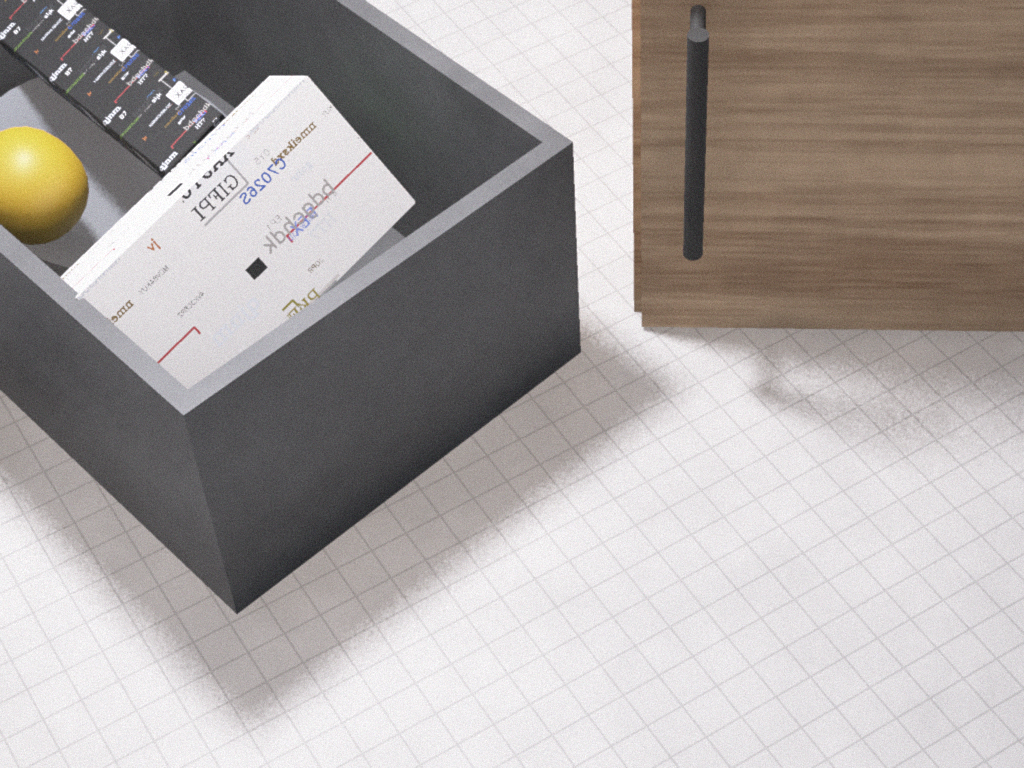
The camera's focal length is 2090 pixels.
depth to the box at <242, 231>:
107.8 cm.
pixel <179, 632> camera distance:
112.1 cm.
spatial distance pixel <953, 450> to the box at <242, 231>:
41.5 cm.
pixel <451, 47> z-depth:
141.5 cm.
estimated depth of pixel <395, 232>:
130.1 cm.
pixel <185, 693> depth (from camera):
109.6 cm.
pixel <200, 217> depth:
106.8 cm.
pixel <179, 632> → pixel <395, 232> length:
30.9 cm.
